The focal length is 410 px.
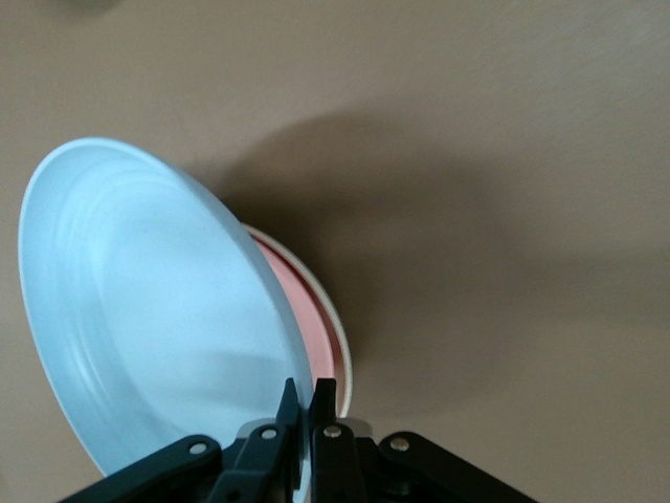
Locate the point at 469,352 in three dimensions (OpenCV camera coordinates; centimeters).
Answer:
(7.9, 6.0, 24.3)

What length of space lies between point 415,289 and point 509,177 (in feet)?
0.269

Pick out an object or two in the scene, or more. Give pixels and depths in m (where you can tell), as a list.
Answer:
- light blue plate [157, 314]: 0.193 m
- pale pink plate [304, 314]
- cream-beige plate [343, 362]: 0.244 m

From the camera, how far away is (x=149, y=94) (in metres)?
0.272

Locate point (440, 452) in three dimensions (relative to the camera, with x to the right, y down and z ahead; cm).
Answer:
(2.7, 5.2, 10.6)

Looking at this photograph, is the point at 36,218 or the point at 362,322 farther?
the point at 362,322

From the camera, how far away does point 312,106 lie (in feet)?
0.771

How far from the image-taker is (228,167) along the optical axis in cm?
26.5

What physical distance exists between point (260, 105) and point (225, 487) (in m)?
0.214

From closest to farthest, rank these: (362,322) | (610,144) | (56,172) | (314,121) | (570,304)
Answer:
(56,172), (610,144), (570,304), (314,121), (362,322)

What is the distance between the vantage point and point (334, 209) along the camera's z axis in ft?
0.809

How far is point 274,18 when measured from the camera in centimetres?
22.9

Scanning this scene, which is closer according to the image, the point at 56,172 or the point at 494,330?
the point at 56,172

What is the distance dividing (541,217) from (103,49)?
30.0 cm

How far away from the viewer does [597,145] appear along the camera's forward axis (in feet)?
0.623

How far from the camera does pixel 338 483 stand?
0.088 m

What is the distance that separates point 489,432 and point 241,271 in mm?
191

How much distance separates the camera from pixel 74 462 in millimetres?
410
